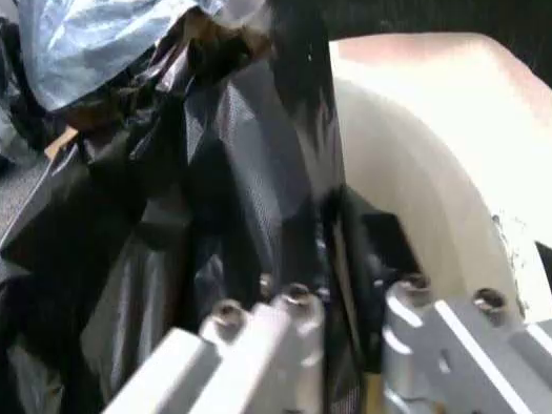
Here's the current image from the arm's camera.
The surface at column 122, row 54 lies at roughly 16.7 cm from the camera.
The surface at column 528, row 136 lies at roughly 30.6 cm from the camera.
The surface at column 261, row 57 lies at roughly 14.2 cm from the camera.
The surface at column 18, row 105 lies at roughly 63.3 cm from the camera.
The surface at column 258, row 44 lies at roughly 14.8 cm from the camera.
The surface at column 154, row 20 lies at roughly 16.1 cm from the camera.
